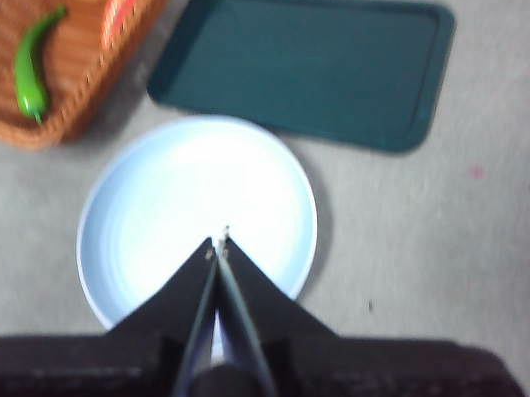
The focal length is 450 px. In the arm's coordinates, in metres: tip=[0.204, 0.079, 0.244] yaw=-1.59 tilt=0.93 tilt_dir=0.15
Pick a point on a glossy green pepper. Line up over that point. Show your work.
Glossy green pepper: pixel (33, 98)
Spot straight below the gripper: (289, 369)
Gap right in the picture ≈ -0.228 m
Gap up in the picture ≈ 0.241 m
Picture right, in the arm's axes = (cos(yaw), sin(yaw)) = (cos(-1.59), sin(-1.59)) = (-0.019, -1.000)
Picture up, in the arm's axes = (-sin(yaw), cos(yaw)) = (1.000, -0.019)
Move = gap right × picture right + gap up × picture up = -0.228 × (-0.019, -1.000) + 0.241 × (1.000, -0.019) = (0.245, 0.223) m
Goal = tip + move = (0.204, 0.079) + (0.245, 0.223) = (0.449, 0.302) m
Distance to move = √(0.245² + 0.223²) = 0.331 m
Lined up before moving (within 0.02 m)? 0.331 ≥ 0.02, so no
